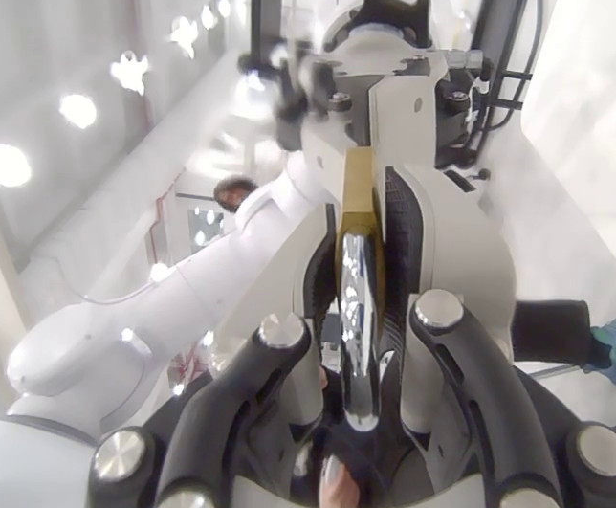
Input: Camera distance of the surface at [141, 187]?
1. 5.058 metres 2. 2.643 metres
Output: 1. 5.058 metres
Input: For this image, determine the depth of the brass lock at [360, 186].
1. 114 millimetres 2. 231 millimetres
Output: 1. 114 millimetres
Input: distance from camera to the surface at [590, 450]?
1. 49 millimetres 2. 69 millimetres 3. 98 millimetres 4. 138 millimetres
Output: 2. 69 millimetres
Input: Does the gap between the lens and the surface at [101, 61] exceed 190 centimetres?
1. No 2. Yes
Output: 2. Yes
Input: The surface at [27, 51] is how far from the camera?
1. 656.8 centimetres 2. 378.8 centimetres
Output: 2. 378.8 centimetres
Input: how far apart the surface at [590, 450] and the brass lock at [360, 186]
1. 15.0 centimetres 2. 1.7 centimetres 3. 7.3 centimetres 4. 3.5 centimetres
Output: 3. 7.3 centimetres
